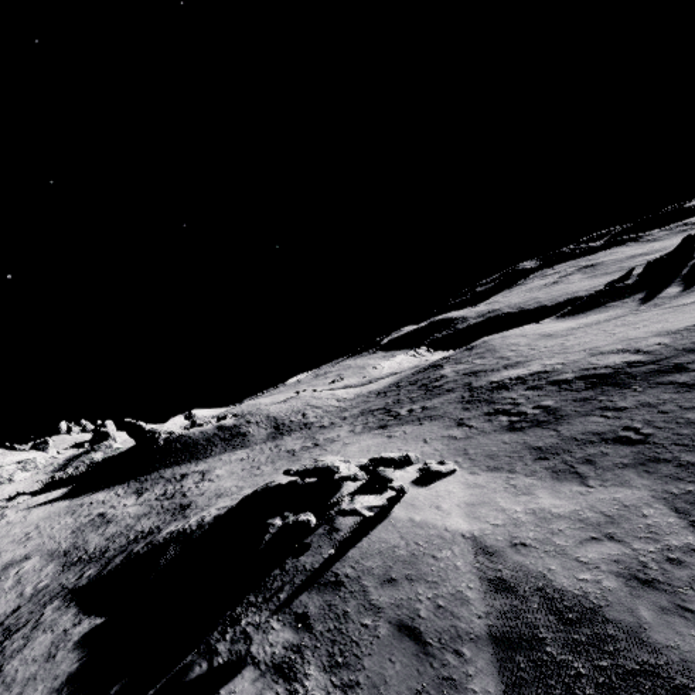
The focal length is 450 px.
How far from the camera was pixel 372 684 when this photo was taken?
7.26 metres

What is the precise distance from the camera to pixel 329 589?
32.0 ft

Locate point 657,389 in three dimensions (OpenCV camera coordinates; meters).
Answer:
(9.58, 1.38, 13.65)

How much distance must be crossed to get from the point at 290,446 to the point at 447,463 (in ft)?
59.5

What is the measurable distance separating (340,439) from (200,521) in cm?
1026

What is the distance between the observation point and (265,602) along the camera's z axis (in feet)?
33.1

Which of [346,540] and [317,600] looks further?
[346,540]

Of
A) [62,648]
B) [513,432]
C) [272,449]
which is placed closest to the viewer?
[62,648]

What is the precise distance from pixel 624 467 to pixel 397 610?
6406mm

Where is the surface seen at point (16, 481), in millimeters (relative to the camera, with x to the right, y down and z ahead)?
(-35770, 14826, 49134)

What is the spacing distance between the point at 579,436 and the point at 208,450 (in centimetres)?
3297

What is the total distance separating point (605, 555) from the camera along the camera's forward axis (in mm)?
7968

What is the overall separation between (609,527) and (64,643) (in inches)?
557

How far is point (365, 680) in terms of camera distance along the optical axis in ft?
24.2

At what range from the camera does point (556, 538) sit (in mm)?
8832

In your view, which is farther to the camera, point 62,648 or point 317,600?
point 62,648

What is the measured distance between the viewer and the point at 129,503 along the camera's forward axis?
3267 cm

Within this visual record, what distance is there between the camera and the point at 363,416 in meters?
29.4

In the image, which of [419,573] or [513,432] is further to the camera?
[513,432]

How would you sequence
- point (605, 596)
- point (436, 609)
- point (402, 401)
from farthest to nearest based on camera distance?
point (402, 401) → point (436, 609) → point (605, 596)

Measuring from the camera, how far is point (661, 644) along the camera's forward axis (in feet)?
19.8

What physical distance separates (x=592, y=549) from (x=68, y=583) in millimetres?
20099

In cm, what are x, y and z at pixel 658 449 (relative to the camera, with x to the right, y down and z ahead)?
(753, 251, 1060)
